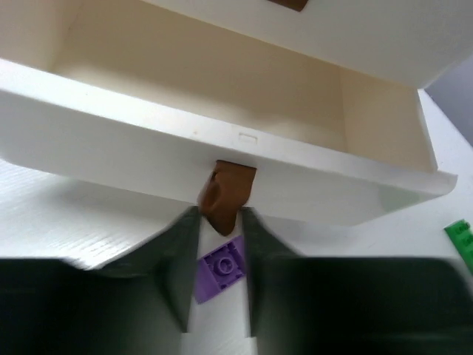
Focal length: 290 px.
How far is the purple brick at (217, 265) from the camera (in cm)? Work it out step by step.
Real size ~ 3.1 cm
Opposite edges: (209, 253), (230, 285)
Size in the image = sqrt((230 - 209)**2 + (285 - 253)**2) = 38 px
Depth = focal length * real size / size in the image = 290 * 3.1 / 38 = 23.7 cm
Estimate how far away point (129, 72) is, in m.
0.200
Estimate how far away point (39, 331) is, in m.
0.032
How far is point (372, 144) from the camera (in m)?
0.227
